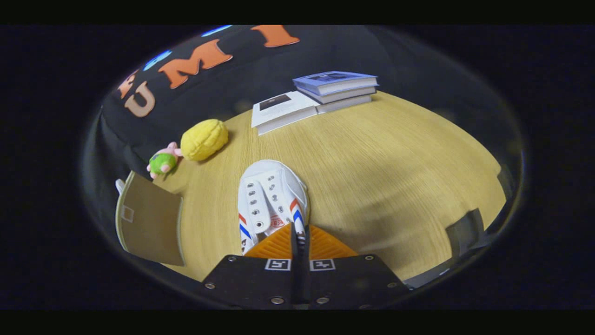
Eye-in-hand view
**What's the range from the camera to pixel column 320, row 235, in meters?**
Approximately 0.121 meters

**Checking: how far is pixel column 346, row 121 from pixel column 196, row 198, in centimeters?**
Approximately 38.8 centimeters

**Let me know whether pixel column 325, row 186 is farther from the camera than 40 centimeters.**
No

